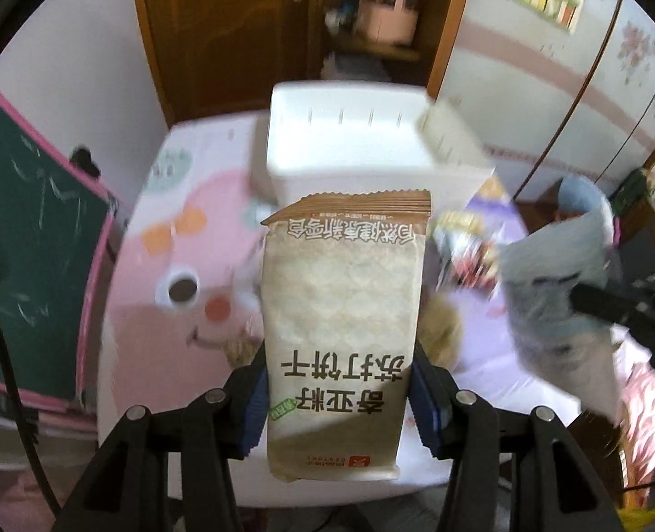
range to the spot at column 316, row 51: 112.6cm.
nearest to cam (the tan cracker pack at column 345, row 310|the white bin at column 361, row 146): The tan cracker pack.
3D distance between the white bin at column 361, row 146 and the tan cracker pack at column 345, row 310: 46.9cm.
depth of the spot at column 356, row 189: 35.5cm.
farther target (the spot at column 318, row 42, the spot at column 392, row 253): The spot at column 318, row 42.
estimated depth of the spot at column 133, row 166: 105.0cm.
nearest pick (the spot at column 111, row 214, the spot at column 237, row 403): The spot at column 237, row 403.
